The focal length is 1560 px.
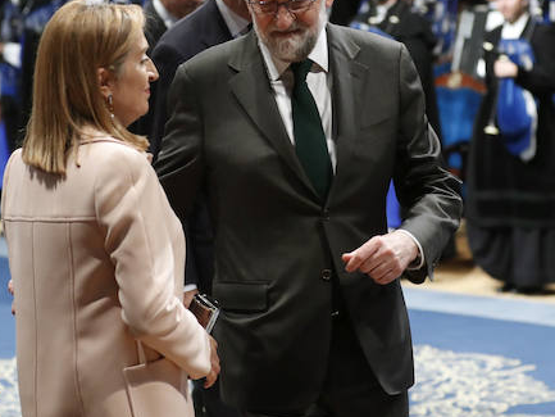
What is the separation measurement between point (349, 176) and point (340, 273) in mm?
189

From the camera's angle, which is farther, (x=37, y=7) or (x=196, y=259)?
(x=37, y=7)

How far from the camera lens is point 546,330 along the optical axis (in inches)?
279

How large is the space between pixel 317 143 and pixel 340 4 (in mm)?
6541

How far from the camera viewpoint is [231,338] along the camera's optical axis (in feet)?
10.2

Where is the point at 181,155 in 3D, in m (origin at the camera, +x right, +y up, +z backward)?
(-0.19, 0.10, -3.07)

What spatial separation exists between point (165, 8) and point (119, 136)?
2.08 meters

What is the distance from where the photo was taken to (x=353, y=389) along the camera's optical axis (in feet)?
10.0

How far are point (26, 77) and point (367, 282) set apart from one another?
6.87 meters

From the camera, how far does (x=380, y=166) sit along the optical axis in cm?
305

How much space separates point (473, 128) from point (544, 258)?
0.79 meters

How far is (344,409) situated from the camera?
3066mm

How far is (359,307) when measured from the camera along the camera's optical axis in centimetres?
303

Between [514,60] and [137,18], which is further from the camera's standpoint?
[514,60]

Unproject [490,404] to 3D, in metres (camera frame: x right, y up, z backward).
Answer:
(0.79, -0.72, -5.79)

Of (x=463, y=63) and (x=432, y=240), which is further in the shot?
(x=463, y=63)

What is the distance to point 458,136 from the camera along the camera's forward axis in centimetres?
892

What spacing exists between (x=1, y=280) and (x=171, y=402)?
6.16 m

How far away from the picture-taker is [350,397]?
121 inches

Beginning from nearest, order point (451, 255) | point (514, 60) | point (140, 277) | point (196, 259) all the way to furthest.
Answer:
point (140, 277), point (196, 259), point (514, 60), point (451, 255)

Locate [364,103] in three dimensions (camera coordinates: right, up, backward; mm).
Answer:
(171, 206, -3058)

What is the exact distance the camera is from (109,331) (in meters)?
2.70

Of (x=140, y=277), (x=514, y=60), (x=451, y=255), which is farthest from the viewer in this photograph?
(x=451, y=255)
